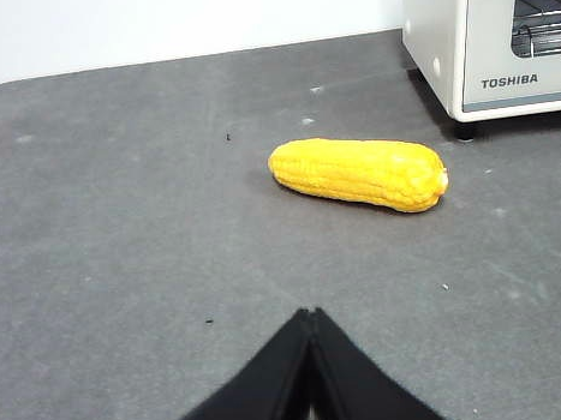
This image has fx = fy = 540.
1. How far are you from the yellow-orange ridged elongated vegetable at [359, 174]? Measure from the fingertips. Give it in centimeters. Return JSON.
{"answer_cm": 25.2}
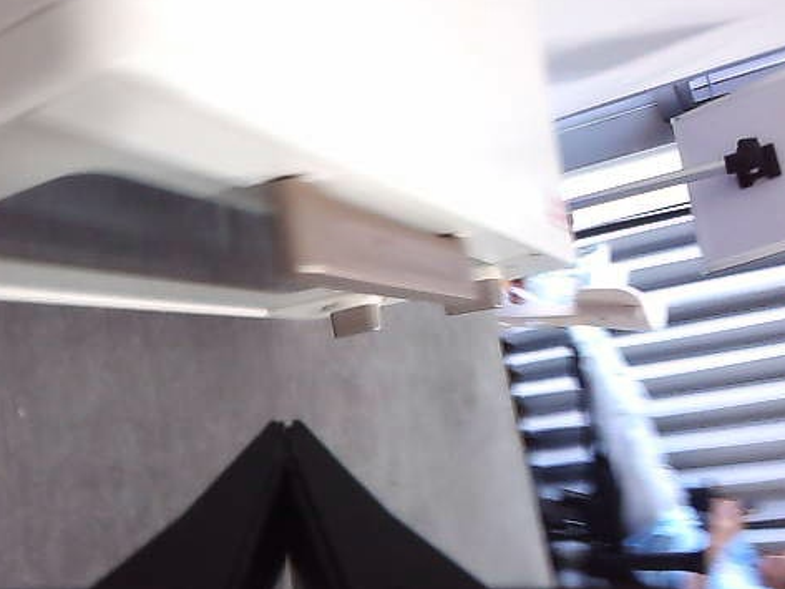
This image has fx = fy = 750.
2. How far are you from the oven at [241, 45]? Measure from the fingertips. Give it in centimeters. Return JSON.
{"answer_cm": 9.1}
